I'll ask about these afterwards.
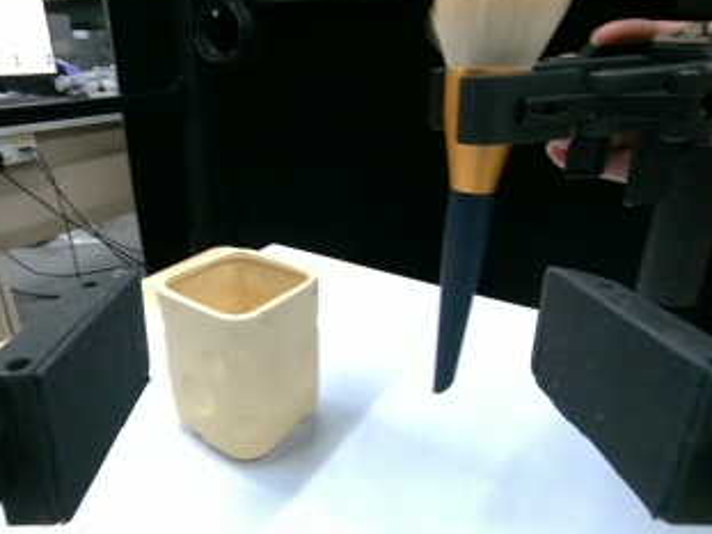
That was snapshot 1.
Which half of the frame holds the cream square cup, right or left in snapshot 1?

left

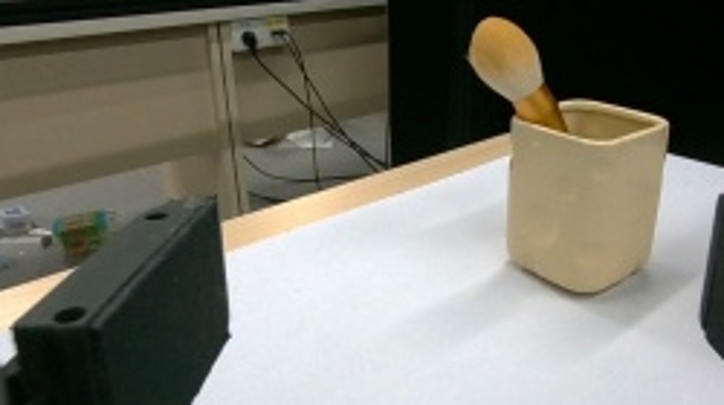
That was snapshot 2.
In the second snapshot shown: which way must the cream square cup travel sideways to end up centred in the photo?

left

